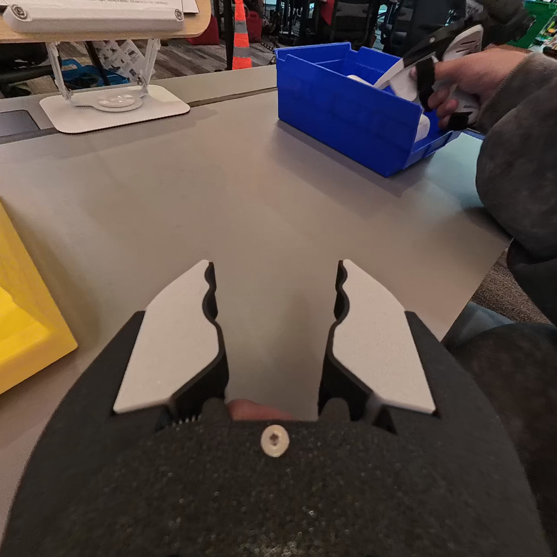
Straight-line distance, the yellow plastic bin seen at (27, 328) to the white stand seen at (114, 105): 0.467 meters.
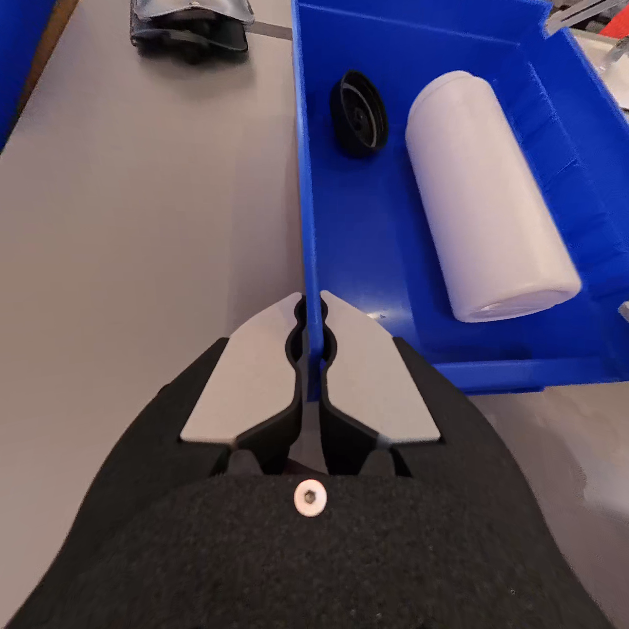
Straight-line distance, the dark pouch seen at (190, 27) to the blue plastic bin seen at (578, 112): 0.341 meters.
